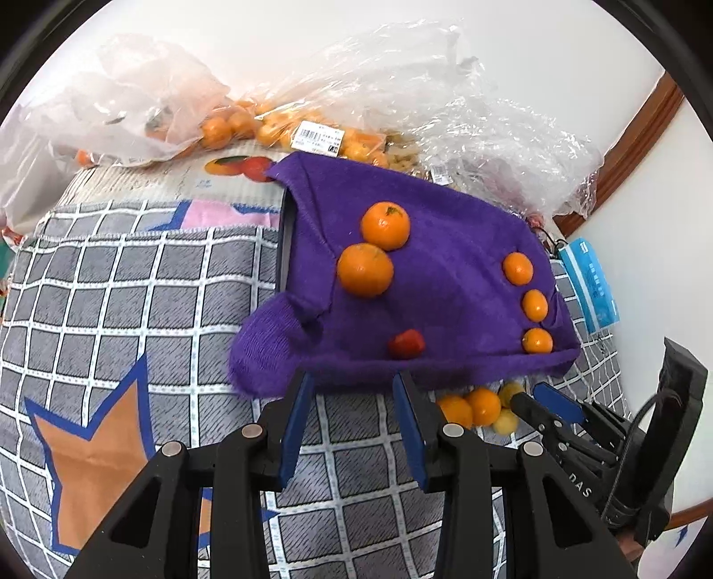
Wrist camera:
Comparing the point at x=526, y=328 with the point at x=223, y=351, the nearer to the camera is the point at x=223, y=351.
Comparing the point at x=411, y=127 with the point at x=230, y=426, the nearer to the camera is the point at x=230, y=426.
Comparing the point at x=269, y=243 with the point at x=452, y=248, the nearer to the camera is the point at x=269, y=243.
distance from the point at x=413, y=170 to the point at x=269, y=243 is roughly 0.198 m
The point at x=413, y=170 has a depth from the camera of 0.292 m.
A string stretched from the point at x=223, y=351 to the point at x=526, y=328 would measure 0.295 m.
